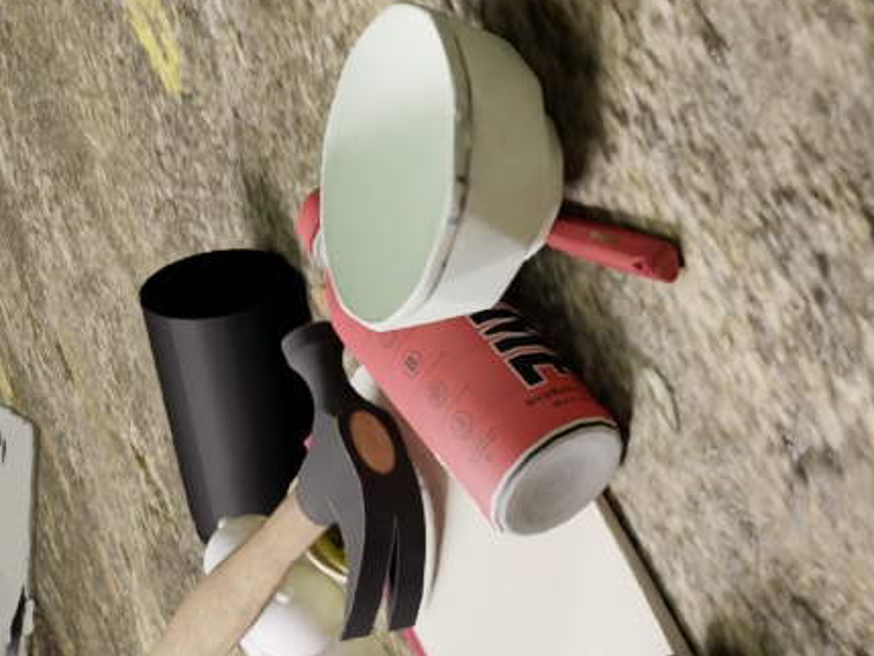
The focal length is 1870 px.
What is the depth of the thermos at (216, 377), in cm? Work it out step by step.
Opposite edges: (207, 251), (268, 515)
True size across the view ≈ 15.9 cm
Apparent size = √((268 − 207)² + (515 − 251)²) = 271 px
Depth = focal length × true size ÷ apparent size = 1870 × 15.9 ÷ 271 = 109.7 cm
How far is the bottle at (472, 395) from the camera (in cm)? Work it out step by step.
Opposite edges: (330, 286), (536, 534)
True size across the view ≈ 13.0 cm
Apparent size = √((536 − 330)² + (534 − 286)²) = 322 px
Depth = focal length × true size ÷ apparent size = 1870 × 13.0 ÷ 322 = 75.5 cm
